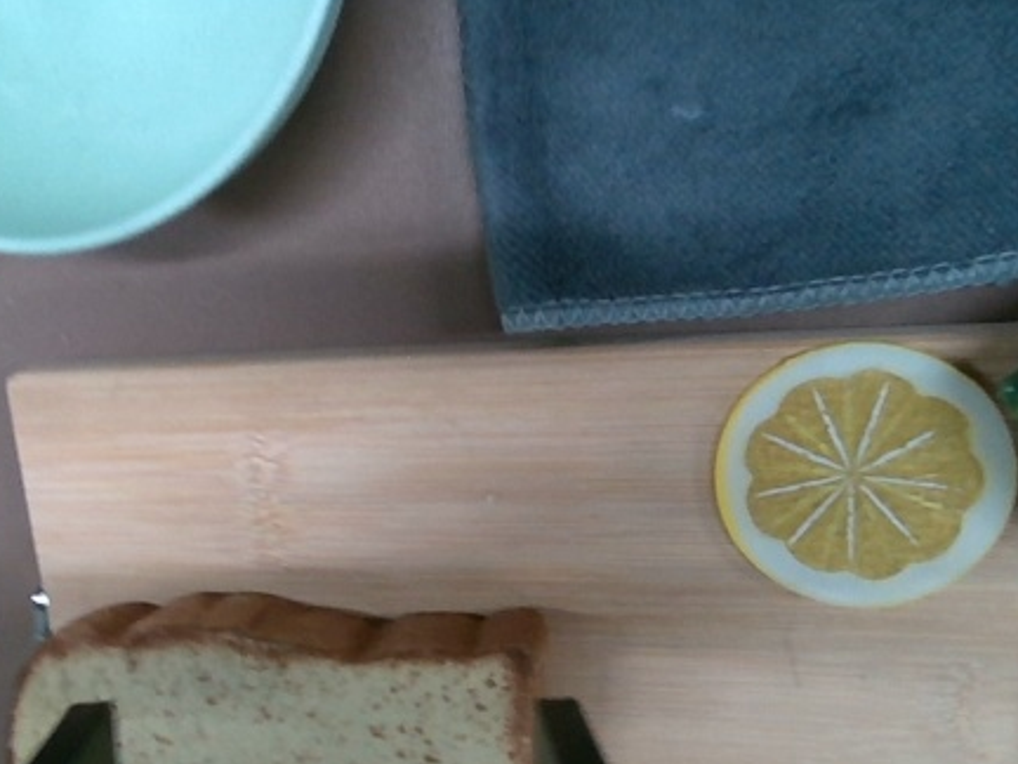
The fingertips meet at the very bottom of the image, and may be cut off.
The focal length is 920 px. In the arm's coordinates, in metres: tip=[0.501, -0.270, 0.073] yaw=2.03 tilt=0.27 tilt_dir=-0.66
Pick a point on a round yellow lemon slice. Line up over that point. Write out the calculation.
Round yellow lemon slice: pixel (866, 472)
Spot straight below the gripper: (405, 578)
Offset right in the image: about 0.101 m
Offset up in the image: about 0.035 m
Image right, in the arm's axes = (cos(yaw), sin(yaw)) = (cos(2.03), sin(2.03)) = (-0.443, 0.896)
Image up, in the arm's axes = (-sin(yaw), cos(yaw)) = (-0.896, -0.443)
Move = offset right * image right + offset up * image up = 0.101 * (-0.443, 0.896) + 0.035 * (-0.896, -0.443) = (-0.076, 0.075) m
New position = tip + move = (0.501, -0.270) + (-0.076, 0.075) = (0.425, -0.195) m
Length of the move = sqrt((-0.076)^2 + 0.075^2) = 0.107 m
Lined up before the move (within 0.02 m)? 0.107 >= 0.02, so no
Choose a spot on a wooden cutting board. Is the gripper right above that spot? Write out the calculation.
Wooden cutting board: pixel (406, 477)
Spot straight below the gripper: (405, 578)
Offset right in the image: about 0.001 m
Offset up in the image: about 0.026 m
Image right, in the arm's axes = (cos(yaw), sin(yaw)) = (cos(2.03), sin(2.03)) = (-0.443, 0.896)
Image up, in the arm's axes = (-sin(yaw), cos(yaw)) = (-0.896, -0.443)
Move = offset right * image right + offset up * image up = 0.001 * (-0.443, 0.896) + 0.026 * (-0.896, -0.443) = (-0.024, -0.011) m
New position = tip + move = (0.501, -0.270) + (-0.024, -0.011) = (0.477, -0.281) m
Length of the move = sqrt((-0.024)^2 + (-0.011)^2) = 0.026 m
Lined up (within 0.02 m)? 0.026 >= 0.02, so no
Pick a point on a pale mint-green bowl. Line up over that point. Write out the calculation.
Pale mint-green bowl: pixel (17, 17)
Spot straight below the gripper: (405, 578)
Offset right in the image: about -0.091 m
Offset up in the image: about 0.134 m
Image right, in the arm's axes = (cos(yaw), sin(yaw)) = (cos(2.03), sin(2.03)) = (-0.443, 0.896)
Image up, in the arm's axes = (-sin(yaw), cos(yaw)) = (-0.896, -0.443)
Move = offset right * image right + offset up * image up = -0.091 * (-0.443, 0.896) + 0.134 * (-0.896, -0.443) = (-0.080, -0.141) m
New position = tip + move = (0.501, -0.270) + (-0.080, -0.141) = (0.421, -0.411) m
Length of the move = sqrt((-0.080)^2 + (-0.141)^2) = 0.162 m
Lined up before the move (within 0.02 m)? 0.162 >= 0.02, so no
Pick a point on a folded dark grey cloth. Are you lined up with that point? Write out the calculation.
Folded dark grey cloth: pixel (785, 62)
Spot straight below the gripper: (405, 578)
Offset right in the image: about 0.080 m
Offset up in the image: about 0.119 m
Image right, in the arm's axes = (cos(yaw), sin(yaw)) = (cos(2.03), sin(2.03)) = (-0.443, 0.896)
Image up, in the arm's axes = (-sin(yaw), cos(yaw)) = (-0.896, -0.443)
Move = offset right * image right + offset up * image up = 0.080 * (-0.443, 0.896) + 0.119 * (-0.896, -0.443) = (-0.142, 0.019) m
New position = tip + move = (0.501, -0.270) + (-0.142, 0.019) = (0.359, -0.251) m
Length of the move = sqrt((-0.142)^2 + 0.019^2) = 0.143 m
Lined up (within 0.02 m)? 0.143 >= 0.02, so no
